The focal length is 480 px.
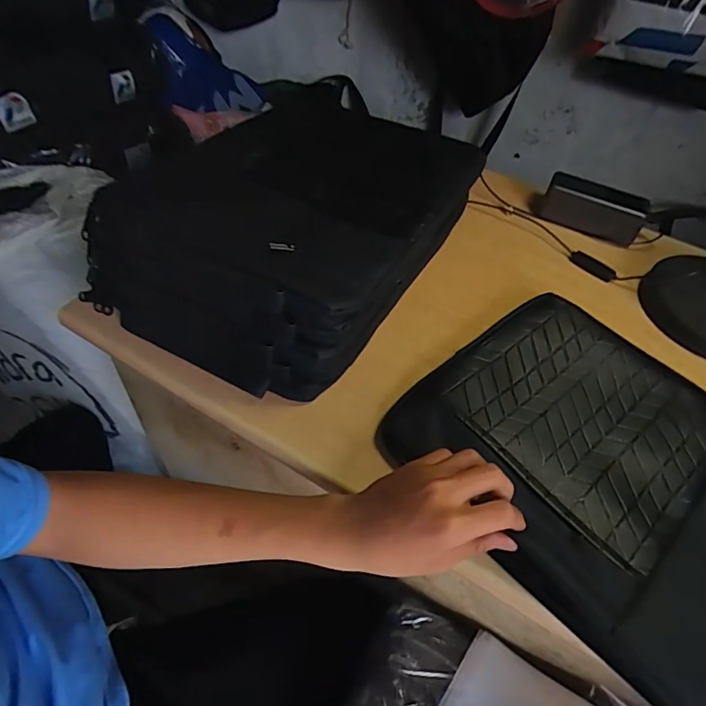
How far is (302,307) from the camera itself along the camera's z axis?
14.72 inches

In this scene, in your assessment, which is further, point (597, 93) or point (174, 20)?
point (174, 20)

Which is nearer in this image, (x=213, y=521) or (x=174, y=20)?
(x=213, y=521)

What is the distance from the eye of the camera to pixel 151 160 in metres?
1.106

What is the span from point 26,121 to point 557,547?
1.114 metres

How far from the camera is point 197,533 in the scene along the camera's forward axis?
1.158 feet

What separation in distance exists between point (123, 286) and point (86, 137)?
2.621ft

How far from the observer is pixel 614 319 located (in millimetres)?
577

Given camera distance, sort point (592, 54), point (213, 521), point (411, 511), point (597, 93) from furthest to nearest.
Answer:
point (597, 93), point (592, 54), point (213, 521), point (411, 511)

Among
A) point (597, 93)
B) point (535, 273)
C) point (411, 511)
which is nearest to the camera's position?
point (411, 511)

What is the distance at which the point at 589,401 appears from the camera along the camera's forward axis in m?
0.453

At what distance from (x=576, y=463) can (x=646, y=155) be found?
981 millimetres

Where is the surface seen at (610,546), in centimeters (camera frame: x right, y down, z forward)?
(19.3, 14.5, 36.0)

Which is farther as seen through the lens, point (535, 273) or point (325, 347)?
point (535, 273)

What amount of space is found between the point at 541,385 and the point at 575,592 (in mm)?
185

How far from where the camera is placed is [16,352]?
74.2 centimetres

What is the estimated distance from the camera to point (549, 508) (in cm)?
37.5

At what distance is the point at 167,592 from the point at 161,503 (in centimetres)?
27.1

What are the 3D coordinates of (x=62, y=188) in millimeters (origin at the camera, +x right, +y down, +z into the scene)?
(-483, -274, 801)

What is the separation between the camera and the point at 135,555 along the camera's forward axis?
0.357 meters

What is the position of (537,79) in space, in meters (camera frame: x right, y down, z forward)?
(0.387, -0.575, 1.012)

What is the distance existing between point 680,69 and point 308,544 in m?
1.028

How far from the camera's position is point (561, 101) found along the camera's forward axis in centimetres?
106.0
